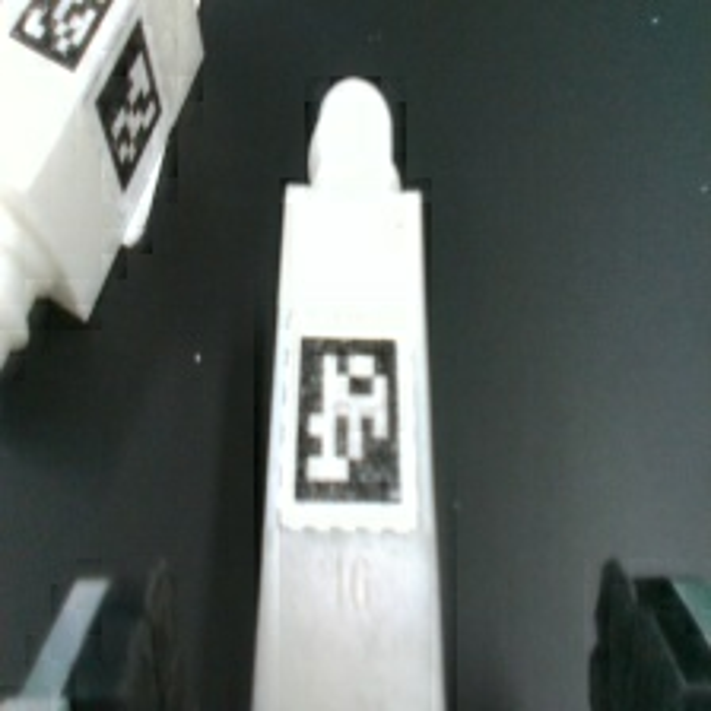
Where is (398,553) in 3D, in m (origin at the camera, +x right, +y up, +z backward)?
(0.006, -0.020, -0.086)

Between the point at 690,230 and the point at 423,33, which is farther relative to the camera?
the point at 423,33

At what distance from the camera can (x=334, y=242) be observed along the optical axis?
0.106m

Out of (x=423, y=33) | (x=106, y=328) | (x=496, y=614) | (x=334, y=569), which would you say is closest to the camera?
(x=334, y=569)

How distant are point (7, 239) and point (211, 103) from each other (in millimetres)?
63

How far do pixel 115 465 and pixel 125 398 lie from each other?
0.034 feet

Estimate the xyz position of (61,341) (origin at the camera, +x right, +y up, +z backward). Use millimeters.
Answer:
(-78, 1, -132)

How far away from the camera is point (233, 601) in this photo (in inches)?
4.44

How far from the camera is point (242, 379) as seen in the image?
5.13 inches

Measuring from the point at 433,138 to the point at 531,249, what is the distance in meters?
0.036

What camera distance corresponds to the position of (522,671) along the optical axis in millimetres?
110

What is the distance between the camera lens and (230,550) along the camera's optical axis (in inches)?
4.58

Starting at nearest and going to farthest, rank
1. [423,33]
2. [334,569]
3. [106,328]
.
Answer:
1. [334,569]
2. [106,328]
3. [423,33]

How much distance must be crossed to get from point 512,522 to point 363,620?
0.052m

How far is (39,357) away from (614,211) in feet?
0.531

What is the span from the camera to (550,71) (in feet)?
0.550

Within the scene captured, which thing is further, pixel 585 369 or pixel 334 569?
pixel 585 369

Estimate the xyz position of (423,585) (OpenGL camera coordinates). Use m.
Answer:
(0.011, -0.022, -0.084)

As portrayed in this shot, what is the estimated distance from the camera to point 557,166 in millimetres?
155

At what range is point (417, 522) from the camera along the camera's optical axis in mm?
87

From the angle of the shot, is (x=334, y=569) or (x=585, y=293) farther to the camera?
(x=585, y=293)

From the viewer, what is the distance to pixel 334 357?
9.8cm

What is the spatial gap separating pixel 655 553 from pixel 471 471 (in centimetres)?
4.4
